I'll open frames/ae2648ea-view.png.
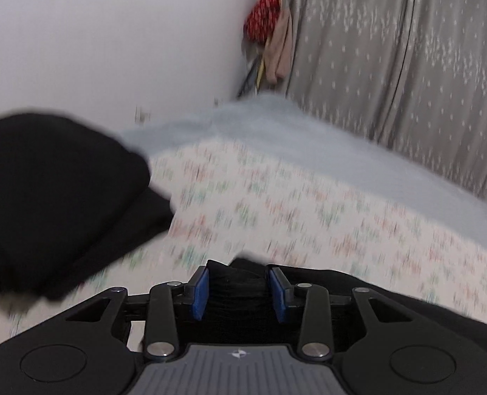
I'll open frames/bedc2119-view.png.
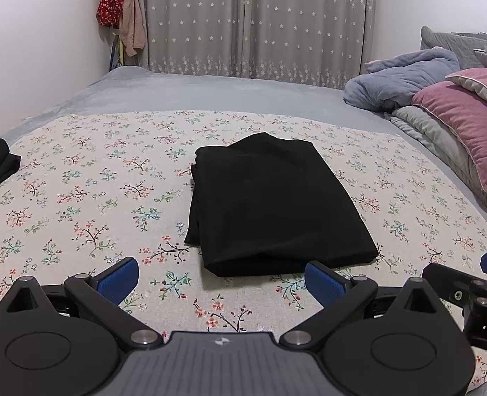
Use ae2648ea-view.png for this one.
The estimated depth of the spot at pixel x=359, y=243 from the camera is 0.353 m.
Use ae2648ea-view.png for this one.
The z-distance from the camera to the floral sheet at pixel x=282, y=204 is 0.397 m.
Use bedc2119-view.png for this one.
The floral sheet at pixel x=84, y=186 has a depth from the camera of 0.379 m.
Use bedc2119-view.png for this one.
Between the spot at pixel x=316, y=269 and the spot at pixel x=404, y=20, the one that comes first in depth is the spot at pixel x=316, y=269.
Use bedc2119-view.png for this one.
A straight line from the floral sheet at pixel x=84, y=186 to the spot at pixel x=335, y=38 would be 2.457 m long.
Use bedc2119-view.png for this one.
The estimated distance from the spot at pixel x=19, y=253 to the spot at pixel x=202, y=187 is 0.267 m.
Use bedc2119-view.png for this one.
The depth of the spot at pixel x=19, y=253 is 0.238 m.
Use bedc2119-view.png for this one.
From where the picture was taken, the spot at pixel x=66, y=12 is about 1.102 m away.
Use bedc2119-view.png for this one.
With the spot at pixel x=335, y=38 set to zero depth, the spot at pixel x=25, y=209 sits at -1.695 m.
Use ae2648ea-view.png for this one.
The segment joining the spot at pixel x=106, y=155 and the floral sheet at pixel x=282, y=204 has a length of 0.256 m.
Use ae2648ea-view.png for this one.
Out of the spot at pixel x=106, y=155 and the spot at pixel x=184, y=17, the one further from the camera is the spot at pixel x=184, y=17.
